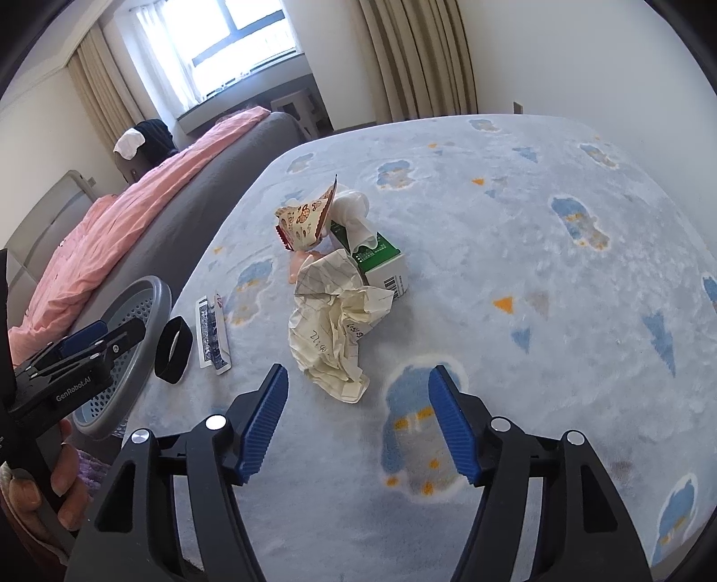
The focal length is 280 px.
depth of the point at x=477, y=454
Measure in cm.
The camera is 6.5cm from the point at x=477, y=454.
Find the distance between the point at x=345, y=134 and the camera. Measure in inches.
19.5in.
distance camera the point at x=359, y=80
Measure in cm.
Depth: 144.6cm.
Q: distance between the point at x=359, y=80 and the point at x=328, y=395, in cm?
About 202.1cm, straight-line.
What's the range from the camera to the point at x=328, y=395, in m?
Roughly 0.171m from the viewpoint.
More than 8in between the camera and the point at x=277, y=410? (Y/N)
N.
